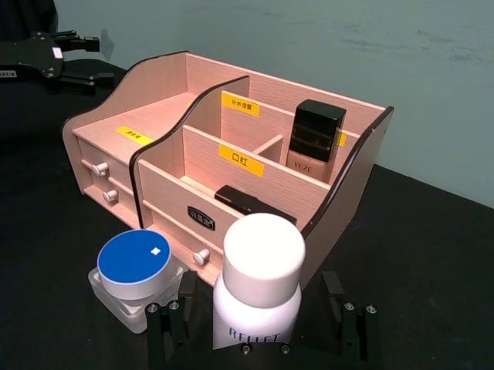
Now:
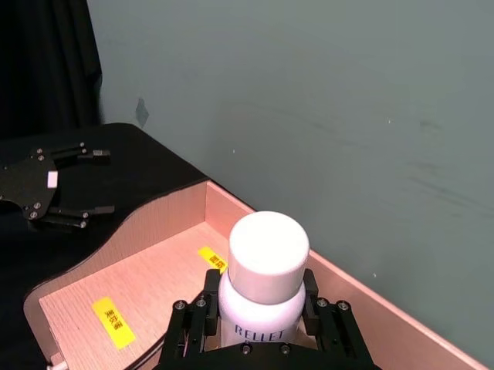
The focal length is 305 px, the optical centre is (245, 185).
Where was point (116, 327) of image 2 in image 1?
[137, 137]
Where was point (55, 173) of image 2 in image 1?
[58, 48]
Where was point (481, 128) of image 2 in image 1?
out of view
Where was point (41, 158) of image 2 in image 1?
[42, 38]
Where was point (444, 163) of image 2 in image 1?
[362, 21]
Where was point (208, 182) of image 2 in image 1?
[187, 53]
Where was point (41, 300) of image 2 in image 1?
[74, 130]
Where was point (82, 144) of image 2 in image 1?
[73, 31]
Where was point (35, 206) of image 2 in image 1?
[50, 70]
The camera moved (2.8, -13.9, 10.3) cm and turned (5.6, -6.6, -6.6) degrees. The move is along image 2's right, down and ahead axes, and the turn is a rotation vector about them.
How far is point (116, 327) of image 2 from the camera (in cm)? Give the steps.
Same point in image 1: (137, 137)
Lens distortion: small
With the camera's turn undone = (137, 137) rotated by (-5.6, 6.6, 6.6) degrees = (180, 159)
Parallax in y = 159 - 327 = -168 px
Pixels from centre = 159 - 185 = -26 px
Depth = (focal length * move down - pixels from centre * move ahead) / parallax = (305 * (-13.9) - (-26) * 10.3) / (-168) = (-4239.5 - (-267.8)) / (-168) = -3971.7 / (-168) = 23.6 cm
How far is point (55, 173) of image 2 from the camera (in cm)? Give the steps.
Same point in image 1: (58, 48)
Lens distortion: small
With the camera's turn undone = (58, 48) rotated by (-5.6, 6.6, 6.6) degrees = (123, 72)
Parallax in y = 72 - 173 = -101 px
Pixels from centre = 72 - 185 = -113 px
Depth = (focal length * move down - pixels from centre * move ahead) / parallax = (305 * (-13.9) - (-113) * 10.3) / (-101) = (-4239.5 - (-1163.9)) / (-101) = -3075.6 / (-101) = 30.5 cm
